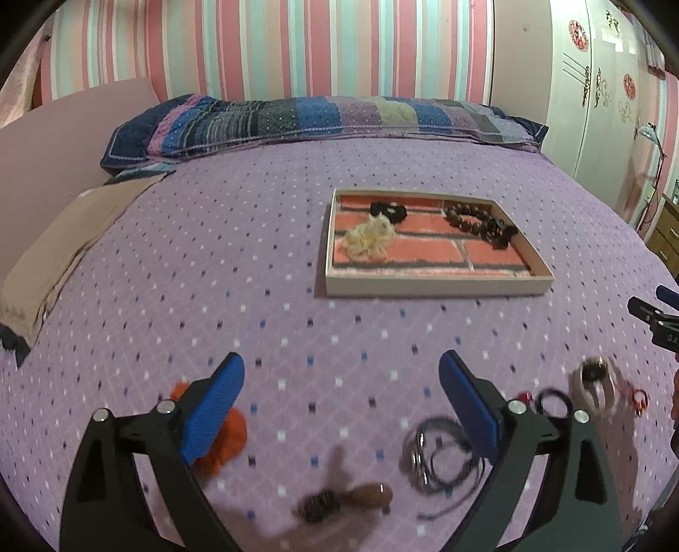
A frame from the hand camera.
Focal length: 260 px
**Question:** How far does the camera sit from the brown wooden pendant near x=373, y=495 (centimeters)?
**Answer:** The brown wooden pendant near x=373, y=495 sits about 14.4cm away.

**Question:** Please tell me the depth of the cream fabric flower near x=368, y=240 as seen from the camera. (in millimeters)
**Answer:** The cream fabric flower near x=368, y=240 sits about 366mm away.

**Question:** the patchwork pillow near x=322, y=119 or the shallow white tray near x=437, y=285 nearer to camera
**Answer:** The shallow white tray is closest.

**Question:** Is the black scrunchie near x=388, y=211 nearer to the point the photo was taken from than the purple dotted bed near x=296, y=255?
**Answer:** No

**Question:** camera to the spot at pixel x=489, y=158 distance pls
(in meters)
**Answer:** Its depth is about 0.802m.

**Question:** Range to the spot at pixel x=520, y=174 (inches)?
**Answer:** It's 27.4in away.

